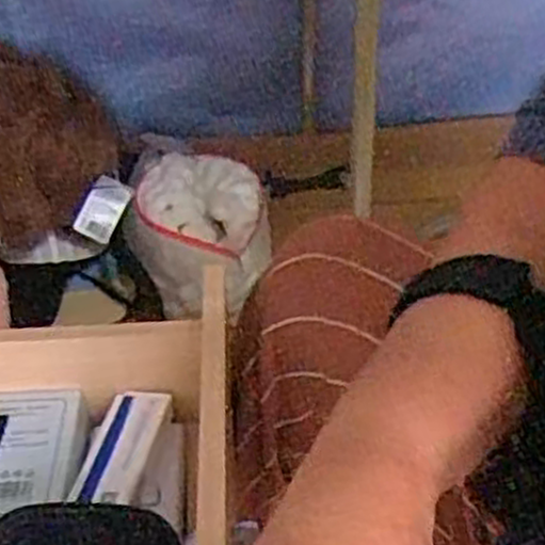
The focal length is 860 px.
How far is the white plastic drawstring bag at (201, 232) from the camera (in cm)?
104.6
